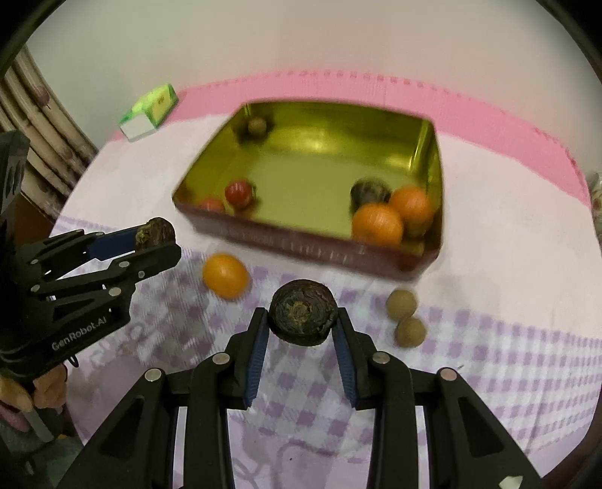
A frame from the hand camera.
Q1. If the dark wrinkled fruit at pixel (304, 309) slides left in the image, does the sideways gap between it and the small brown fruit at pixel (410, 333) get smaller?
A1. No.

Q2. If two balls were rolled at equal speed straight from the camera, one to the dark wrinkled fruit at pixel (304, 309) and one to the orange at pixel (226, 277), which object would be hit first, the dark wrinkled fruit at pixel (304, 309) or the orange at pixel (226, 277)?
A2. The dark wrinkled fruit.

Q3. Which side of the small brown fruit at pixel (410, 333) would you tap to send it away from the middle of the picture, right or left?
A3. Left.

Q4. If a second camera were placed far out along the first camera's view direction, facing back at it, which object would it see as closer, the orange at pixel (226, 277) or the dark wrinkled fruit at pixel (304, 309)?
A4. The orange.

